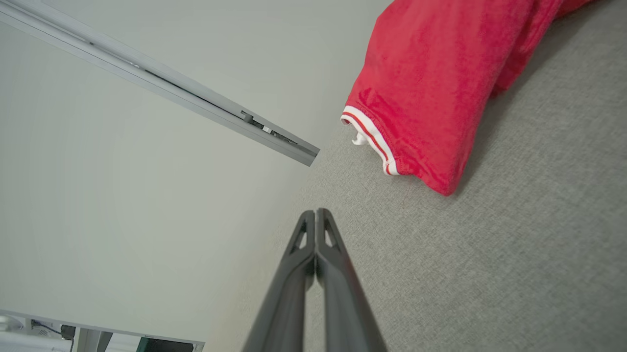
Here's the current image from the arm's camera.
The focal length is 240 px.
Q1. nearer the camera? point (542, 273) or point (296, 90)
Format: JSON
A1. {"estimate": "point (542, 273)"}

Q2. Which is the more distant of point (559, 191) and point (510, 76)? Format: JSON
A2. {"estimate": "point (510, 76)"}

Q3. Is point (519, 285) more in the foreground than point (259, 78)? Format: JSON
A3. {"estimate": true}

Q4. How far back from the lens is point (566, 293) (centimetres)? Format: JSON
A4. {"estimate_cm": 10.6}

